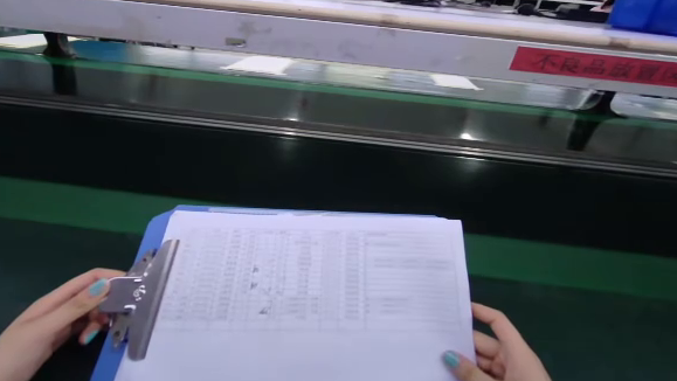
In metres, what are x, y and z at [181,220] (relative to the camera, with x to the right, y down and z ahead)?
(-0.168, 0.039, 0.424)

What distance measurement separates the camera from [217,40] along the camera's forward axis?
307mm

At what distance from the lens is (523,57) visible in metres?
0.301

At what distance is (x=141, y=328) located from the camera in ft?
1.307

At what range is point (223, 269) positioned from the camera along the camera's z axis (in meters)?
0.415

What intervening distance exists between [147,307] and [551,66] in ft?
1.558

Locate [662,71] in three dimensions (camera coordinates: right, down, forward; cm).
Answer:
(29.7, -13.9, 30.8)

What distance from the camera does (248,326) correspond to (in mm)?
408

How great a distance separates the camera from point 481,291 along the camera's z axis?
56.3 cm

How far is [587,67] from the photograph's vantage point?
1.009 ft

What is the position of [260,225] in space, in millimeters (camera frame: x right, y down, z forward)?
(-83, 45, 428)

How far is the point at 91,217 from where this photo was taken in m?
0.621

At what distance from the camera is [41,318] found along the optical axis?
0.356 meters
